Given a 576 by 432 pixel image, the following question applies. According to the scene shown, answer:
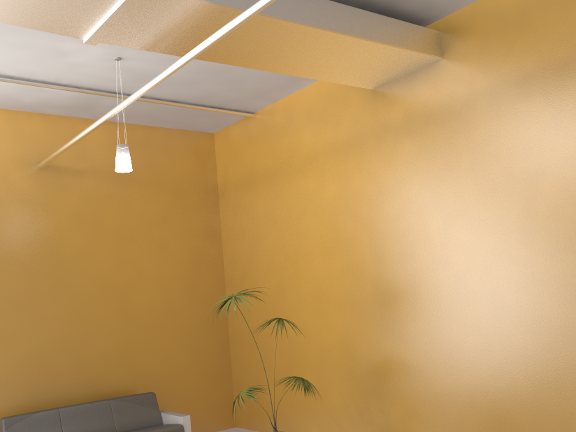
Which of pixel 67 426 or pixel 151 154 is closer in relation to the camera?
pixel 67 426

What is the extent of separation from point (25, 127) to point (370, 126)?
4.40 m

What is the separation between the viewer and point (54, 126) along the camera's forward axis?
8191mm

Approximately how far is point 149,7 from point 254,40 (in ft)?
3.57

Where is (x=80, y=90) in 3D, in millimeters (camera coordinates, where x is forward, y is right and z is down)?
(7320, -2459, -1483)

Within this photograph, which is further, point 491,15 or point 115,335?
point 115,335

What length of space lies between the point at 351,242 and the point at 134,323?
326 cm

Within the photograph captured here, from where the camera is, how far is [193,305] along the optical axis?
9042 millimetres

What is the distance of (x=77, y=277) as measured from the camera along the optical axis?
806cm

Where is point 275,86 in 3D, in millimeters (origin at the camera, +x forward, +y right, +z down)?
(7906, -156, -1650)

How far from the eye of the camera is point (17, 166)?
7823mm

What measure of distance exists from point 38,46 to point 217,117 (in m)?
3.19

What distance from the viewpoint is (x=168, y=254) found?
894cm

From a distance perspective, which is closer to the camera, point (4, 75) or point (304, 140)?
point (4, 75)

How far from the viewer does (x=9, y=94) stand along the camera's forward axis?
7.36 metres

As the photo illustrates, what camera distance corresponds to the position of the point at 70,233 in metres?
8.09

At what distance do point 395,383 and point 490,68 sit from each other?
3422mm

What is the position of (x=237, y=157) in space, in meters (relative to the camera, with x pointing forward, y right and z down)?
(9.25, -0.76, -0.87)

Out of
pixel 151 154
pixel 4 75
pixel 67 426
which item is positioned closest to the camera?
pixel 4 75

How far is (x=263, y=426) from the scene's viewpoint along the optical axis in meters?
8.63

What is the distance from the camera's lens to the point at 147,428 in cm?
749

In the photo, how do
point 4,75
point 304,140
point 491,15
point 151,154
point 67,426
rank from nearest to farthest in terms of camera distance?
1. point 491,15
2. point 4,75
3. point 67,426
4. point 304,140
5. point 151,154

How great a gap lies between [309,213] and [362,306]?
57.0 inches
